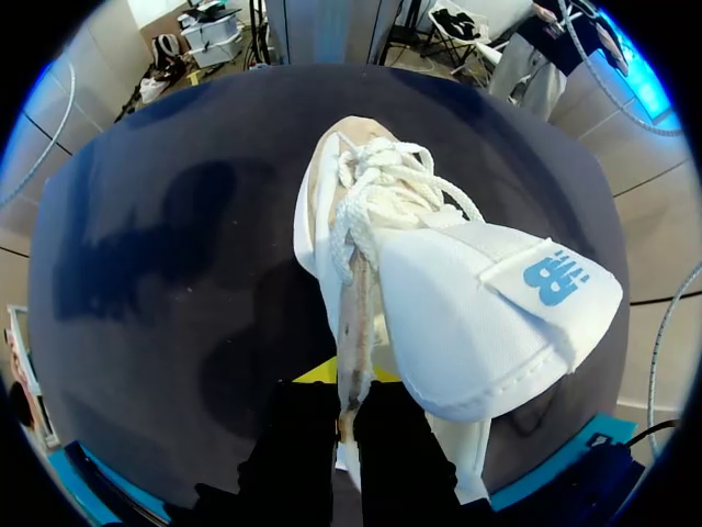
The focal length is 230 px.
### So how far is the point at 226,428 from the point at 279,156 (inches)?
10.7 inches

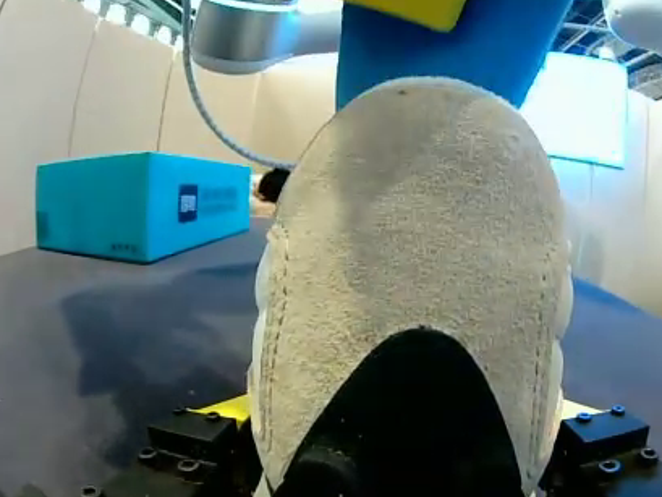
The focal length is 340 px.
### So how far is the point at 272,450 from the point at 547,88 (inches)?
81.3 inches

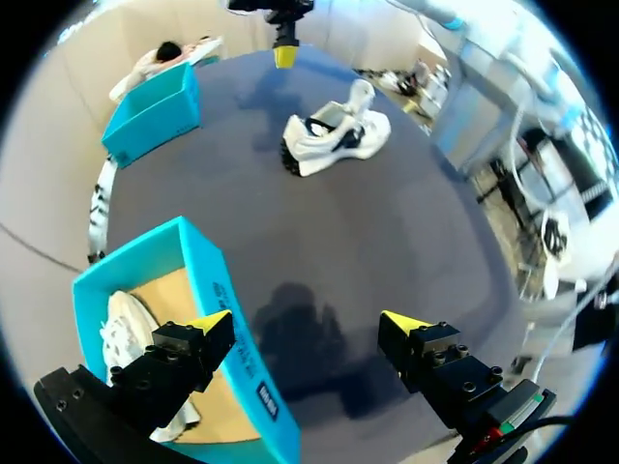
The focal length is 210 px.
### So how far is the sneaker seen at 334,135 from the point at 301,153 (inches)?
2.8 inches

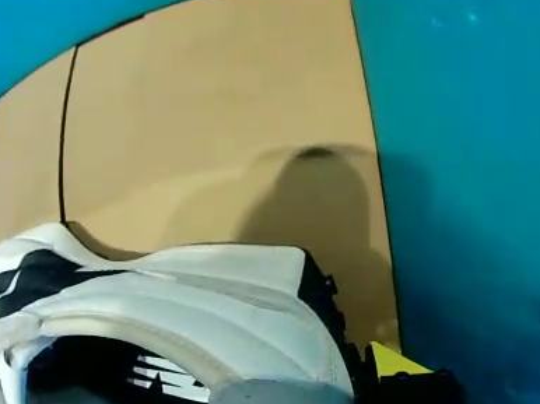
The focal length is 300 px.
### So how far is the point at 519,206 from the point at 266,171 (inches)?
4.9 inches

